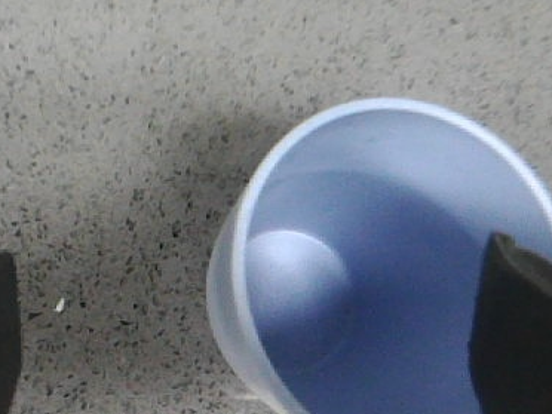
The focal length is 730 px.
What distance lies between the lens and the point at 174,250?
25.2 centimetres

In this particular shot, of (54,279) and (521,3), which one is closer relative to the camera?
(54,279)

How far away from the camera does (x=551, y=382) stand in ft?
0.303

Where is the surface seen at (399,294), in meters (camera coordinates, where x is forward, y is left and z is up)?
(0.233, -0.039, -0.027)

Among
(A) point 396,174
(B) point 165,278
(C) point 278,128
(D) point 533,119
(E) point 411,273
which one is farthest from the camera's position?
(D) point 533,119

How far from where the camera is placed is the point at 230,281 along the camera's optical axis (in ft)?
0.502

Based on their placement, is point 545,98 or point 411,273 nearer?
point 411,273

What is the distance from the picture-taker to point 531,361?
0.096 meters

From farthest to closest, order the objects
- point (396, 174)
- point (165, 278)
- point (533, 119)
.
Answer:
point (533, 119) > point (165, 278) > point (396, 174)

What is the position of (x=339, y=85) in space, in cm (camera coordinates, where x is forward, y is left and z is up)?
(27.9, -2.4, 4.7)

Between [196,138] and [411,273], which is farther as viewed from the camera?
[196,138]

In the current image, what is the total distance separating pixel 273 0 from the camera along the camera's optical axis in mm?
279

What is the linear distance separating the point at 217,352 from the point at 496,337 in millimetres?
157

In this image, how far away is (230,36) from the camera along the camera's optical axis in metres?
0.272

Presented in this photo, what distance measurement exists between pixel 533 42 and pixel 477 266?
0.151m

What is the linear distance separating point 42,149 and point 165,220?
49 millimetres

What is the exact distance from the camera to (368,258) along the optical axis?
0.818ft

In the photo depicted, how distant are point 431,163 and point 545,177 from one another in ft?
0.407

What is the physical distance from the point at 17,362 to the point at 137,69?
171 millimetres

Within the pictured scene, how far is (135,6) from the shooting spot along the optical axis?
0.265 metres

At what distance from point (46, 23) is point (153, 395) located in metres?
0.134

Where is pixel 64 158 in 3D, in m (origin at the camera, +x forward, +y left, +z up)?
(0.248, 0.073, 0.017)

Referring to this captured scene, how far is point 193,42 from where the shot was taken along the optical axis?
268 mm
